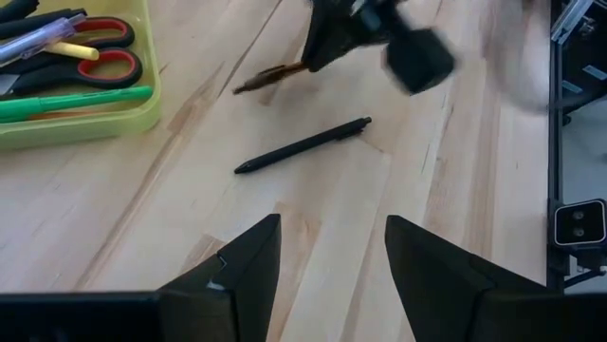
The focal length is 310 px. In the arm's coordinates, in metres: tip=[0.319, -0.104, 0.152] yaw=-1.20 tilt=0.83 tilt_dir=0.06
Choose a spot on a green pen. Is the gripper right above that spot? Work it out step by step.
Green pen: at (77, 99)
Where the gripper would land: (259, 274)
Gap right in the picture: about -0.149 m
Gap up in the picture: about 0.119 m
Picture right, in the arm's axes = (cos(yaw), sin(yaw)) = (cos(-1.20), sin(-1.20)) = (0.362, -0.932)
Picture up, in the arm's axes = (-sin(yaw), cos(yaw)) = (0.932, 0.362)
Move = gap right * picture right + gap up * picture up = -0.149 * (0.362, -0.932) + 0.119 * (0.932, 0.362) = (0.057, 0.182) m
Goal = tip + move = (0.319, -0.104) + (0.057, 0.182) = (0.376, 0.078) m
Distance to move = sqrt(0.057^2 + 0.182^2) = 0.191 m
Lined up (within 0.02 m)? 0.191 >= 0.02, so no
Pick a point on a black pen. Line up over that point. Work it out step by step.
Black pen: at (303, 145)
Where the gripper would land: (259, 274)
Gap right in the picture: about 0.032 m
Gap up in the picture: about 0.113 m
Picture right, in the arm's axes = (cos(yaw), sin(yaw)) = (cos(-1.20), sin(-1.20)) = (0.362, -0.932)
Picture up, in the arm's axes = (-sin(yaw), cos(yaw)) = (0.932, 0.362)
Move = gap right * picture right + gap up * picture up = 0.032 * (0.362, -0.932) + 0.113 * (0.932, 0.362) = (0.117, 0.011) m
Goal = tip + move = (0.319, -0.104) + (0.117, 0.011) = (0.436, -0.093) m
Distance to move = sqrt(0.117^2 + 0.011^2) = 0.118 m
Lined up before the move (within 0.02 m)? 0.118 >= 0.02, so no
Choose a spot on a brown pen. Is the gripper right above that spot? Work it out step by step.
Brown pen: at (270, 78)
Where the gripper would land: (259, 274)
Gap right in the picture: about -0.002 m
Gap up in the picture: about 0.185 m
Picture right, in the arm's axes = (cos(yaw), sin(yaw)) = (cos(-1.20), sin(-1.20)) = (0.362, -0.932)
Picture up, in the arm's axes = (-sin(yaw), cos(yaw)) = (0.932, 0.362)
Move = gap right * picture right + gap up * picture up = -0.002 * (0.362, -0.932) + 0.185 * (0.932, 0.362) = (0.172, 0.069) m
Goal = tip + move = (0.319, -0.104) + (0.172, 0.069) = (0.491, -0.035) m
Distance to move = sqrt(0.172^2 + 0.069^2) = 0.185 m
Lined up (within 0.02 m)? 0.185 >= 0.02, so no
